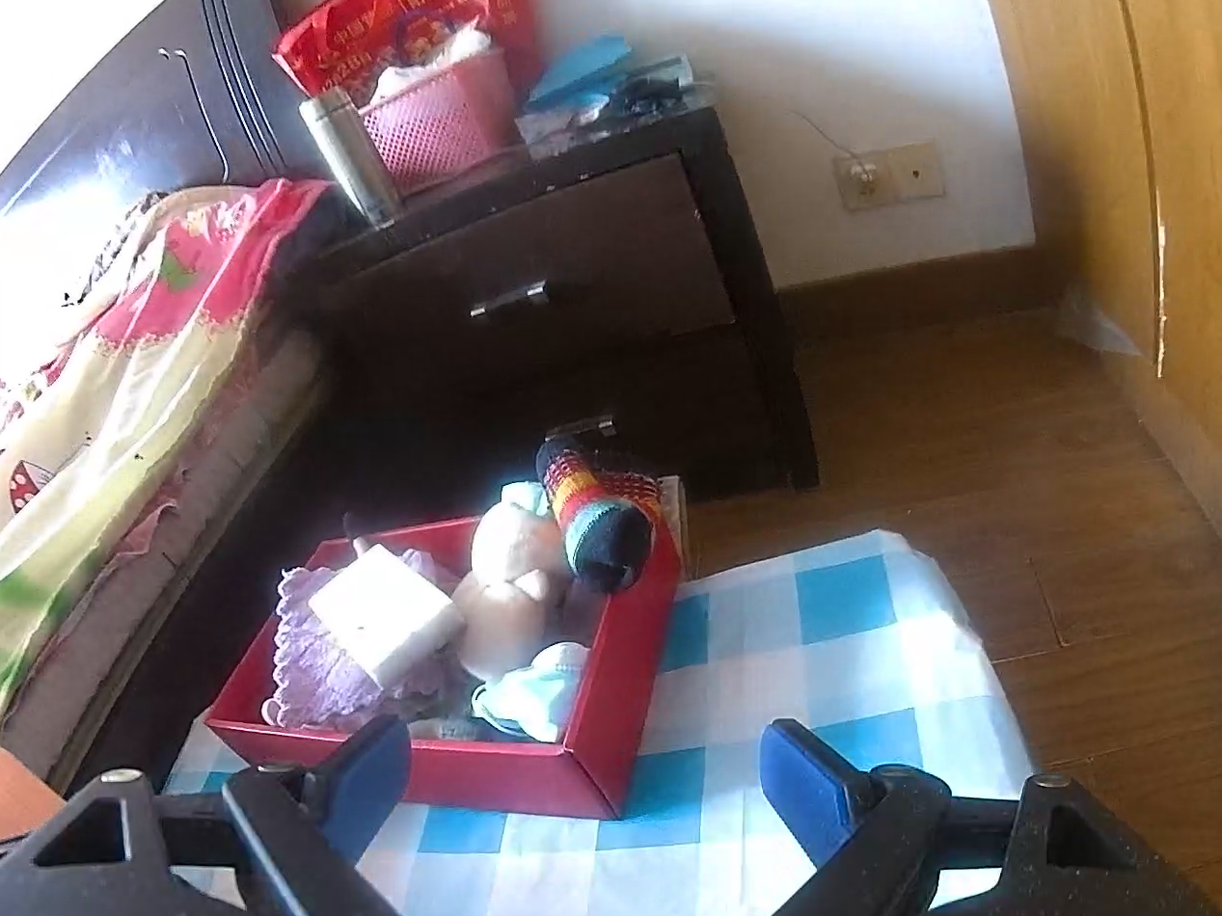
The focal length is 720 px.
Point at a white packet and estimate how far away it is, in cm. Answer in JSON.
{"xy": [386, 617], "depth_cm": 39.2}
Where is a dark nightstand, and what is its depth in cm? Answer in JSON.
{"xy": [559, 309], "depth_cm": 77.6}
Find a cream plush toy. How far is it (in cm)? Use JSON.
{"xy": [506, 607], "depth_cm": 38.9}
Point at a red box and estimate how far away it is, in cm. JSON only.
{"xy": [482, 776], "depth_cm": 36.1}
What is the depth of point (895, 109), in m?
0.87
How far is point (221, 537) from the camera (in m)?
0.69
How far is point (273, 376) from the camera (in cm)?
80.2
